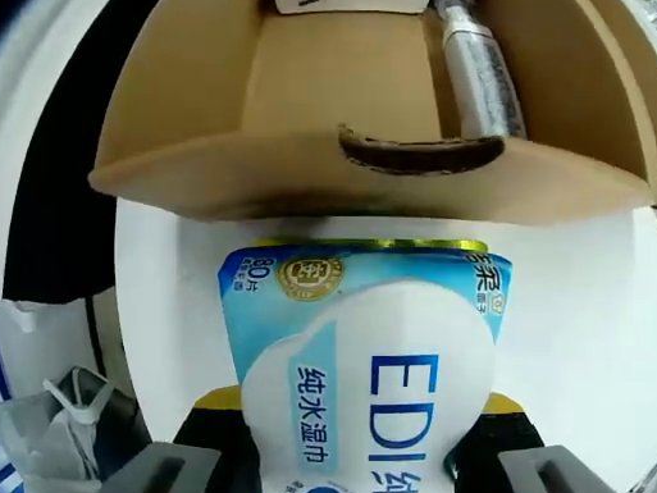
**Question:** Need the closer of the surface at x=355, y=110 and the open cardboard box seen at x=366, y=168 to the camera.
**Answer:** The open cardboard box seen at x=366, y=168.

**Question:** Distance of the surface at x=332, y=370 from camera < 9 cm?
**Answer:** Yes.

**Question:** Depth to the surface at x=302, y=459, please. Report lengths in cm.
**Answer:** 6.0 cm.

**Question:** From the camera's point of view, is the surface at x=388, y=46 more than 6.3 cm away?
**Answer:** Yes.

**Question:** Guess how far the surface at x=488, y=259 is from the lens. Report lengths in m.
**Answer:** 0.067 m.

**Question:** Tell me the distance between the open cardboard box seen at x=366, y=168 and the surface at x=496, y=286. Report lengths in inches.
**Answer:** 1.8 in.

